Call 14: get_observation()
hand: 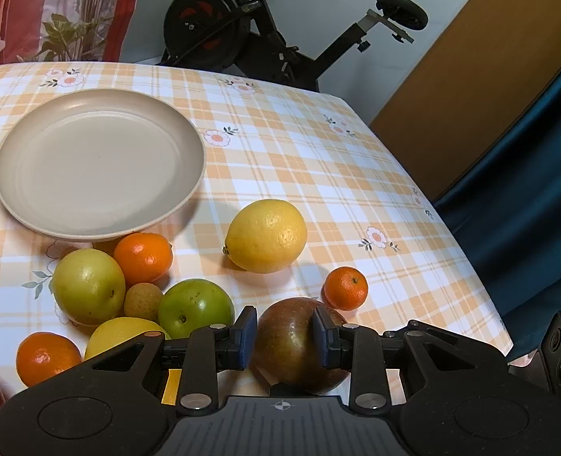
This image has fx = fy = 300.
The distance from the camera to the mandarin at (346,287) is 236 millimetres.
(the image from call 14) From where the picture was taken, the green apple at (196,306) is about 157 millimetres away.
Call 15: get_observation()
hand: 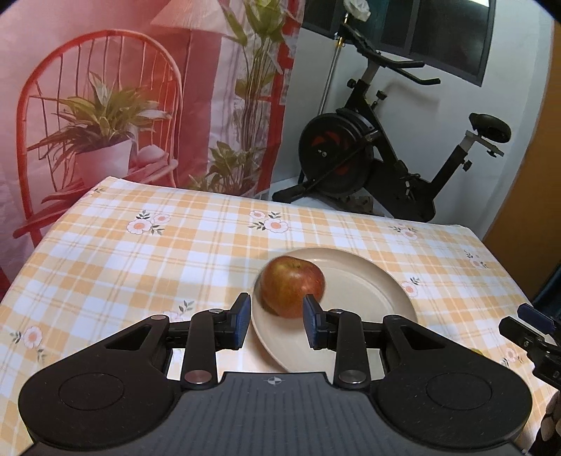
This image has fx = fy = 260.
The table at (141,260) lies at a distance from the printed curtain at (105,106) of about 352 millimetres.
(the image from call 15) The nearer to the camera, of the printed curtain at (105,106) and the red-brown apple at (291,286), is the red-brown apple.
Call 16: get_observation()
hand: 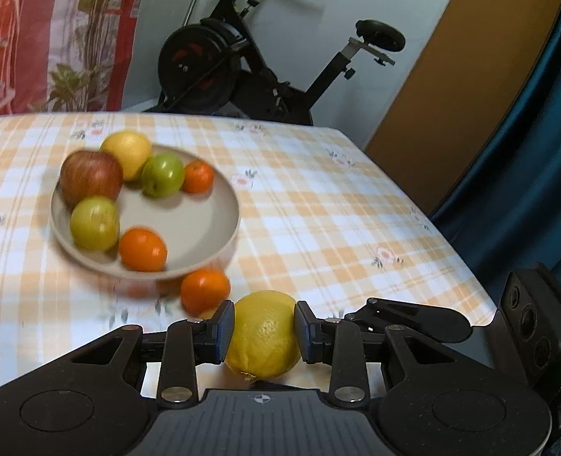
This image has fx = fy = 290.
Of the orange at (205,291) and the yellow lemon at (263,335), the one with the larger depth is the orange.
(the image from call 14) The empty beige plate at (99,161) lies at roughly 230 millimetres from the camera.
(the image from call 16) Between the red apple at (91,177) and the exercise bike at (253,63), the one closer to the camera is the red apple.
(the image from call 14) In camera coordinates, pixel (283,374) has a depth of 141 millimetres.
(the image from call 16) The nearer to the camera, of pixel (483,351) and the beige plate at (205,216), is pixel (483,351).
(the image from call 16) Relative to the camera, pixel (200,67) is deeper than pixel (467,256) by 546 millimetres.
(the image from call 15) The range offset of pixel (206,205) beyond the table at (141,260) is 128 millimetres.
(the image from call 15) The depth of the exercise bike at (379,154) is 1248 millimetres.
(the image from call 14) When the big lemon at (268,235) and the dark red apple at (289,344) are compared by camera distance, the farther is the big lemon.
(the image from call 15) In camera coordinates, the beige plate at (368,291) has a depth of 321 millimetres.
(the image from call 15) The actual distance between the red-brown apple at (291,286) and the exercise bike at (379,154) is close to 1230 millimetres.
